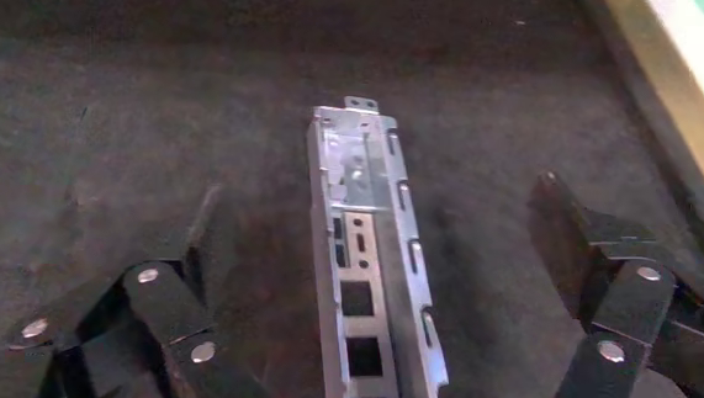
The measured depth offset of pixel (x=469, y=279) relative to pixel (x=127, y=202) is 3.8cm.
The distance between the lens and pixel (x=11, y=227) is 19.0cm.
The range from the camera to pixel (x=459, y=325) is 23.4cm.
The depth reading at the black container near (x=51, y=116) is 21.0cm.
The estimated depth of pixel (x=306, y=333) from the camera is 21.0cm.
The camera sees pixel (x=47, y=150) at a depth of 20.5cm.
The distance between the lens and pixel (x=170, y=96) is 23.0cm.
